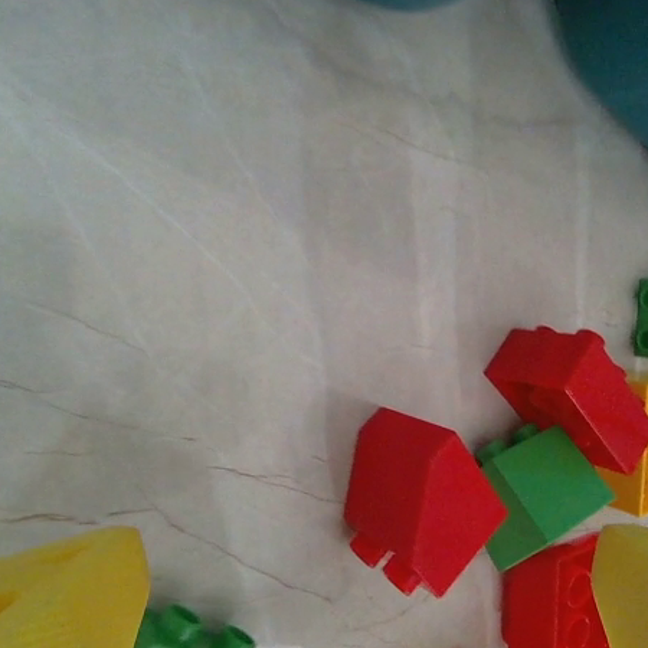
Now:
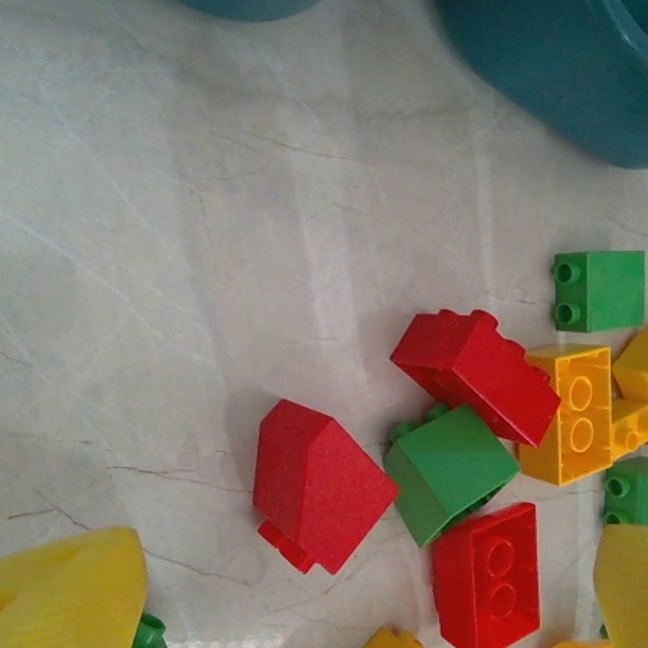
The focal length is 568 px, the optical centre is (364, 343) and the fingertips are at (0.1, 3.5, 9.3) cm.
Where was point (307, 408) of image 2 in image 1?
[414, 418]
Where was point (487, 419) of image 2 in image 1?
[579, 443]
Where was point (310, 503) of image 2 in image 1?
[424, 518]
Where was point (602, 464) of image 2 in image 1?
out of view
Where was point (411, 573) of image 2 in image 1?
[482, 598]
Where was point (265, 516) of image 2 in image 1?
[358, 529]
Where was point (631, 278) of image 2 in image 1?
out of view
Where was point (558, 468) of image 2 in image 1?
[639, 499]
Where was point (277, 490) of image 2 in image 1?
[377, 502]
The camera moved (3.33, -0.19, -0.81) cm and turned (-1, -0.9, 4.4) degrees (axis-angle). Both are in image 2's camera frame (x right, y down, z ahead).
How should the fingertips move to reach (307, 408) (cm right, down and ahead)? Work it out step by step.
Same point in image 1: (414, 418)
Lens distortion: small
Without the rotation = (414, 418) rotated by (1, 0.9, -4.4) degrees = (428, 404)
Parallax in x = 428 - 307 = 121 px
Pixels from centre = 428 - 364 = 64 px
Depth = (focal length * move right - pixels from centre * move ahead) / parallax = (568 * 3.33 - 64 * (-0.81)) / 121 = (1891.44 - (-51.84)) / 121 = 1943.28 / 121 = 16.1 cm
Right of the camera = (x - centre x) * depth / focal length = (307 - 364) * 16.1 / 568 = -1.6 cm
Down from the camera = (y - centre y) * depth / focal length = (408 - 343) * 16.1 / 568 = 1.8 cm
From the fingertips = (right, down, depth) - fingertips = (-1.6, 1.8, 16.1) - (0.1, 3.5, 9.3) = (-1.7, -1.7, 6.8) cm
Is that point where the fingertips would close? no
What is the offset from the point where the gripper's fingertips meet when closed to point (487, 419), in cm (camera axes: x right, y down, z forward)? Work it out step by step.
Same point in image 1: (579, 443)
Lens distortion: small
Without the rotation = (579, 443) rotated by (1, 0.9, -4.4) degrees = (595, 416)
Parallax in x = 595 - 487 = 108 px
Pixels from centre = 595 - 364 = 231 px
Depth = (focal length * move right - pixels from centre * move ahead) / parallax = (568 * 3.33 - 231 * (-0.81)) / 108 = (1891.44 - (-187.11)) / 108 = 2078.55 / 108 = 19.2 cm
Right of the camera = (x - centre x) * depth / focal length = (487 - 364) * 19.2 / 568 = 4.2 cm
Down from the camera = (y - centre y) * depth / focal length = (419 - 343) * 19.2 / 568 = 2.6 cm
From the fingertips = (right, down, depth) - fingertips = (4.2, 2.6, 19.2) - (0.1, 3.5, 9.3) = (4.1, -0.9, 9.9) cm
Is that point where the fingertips would close? no
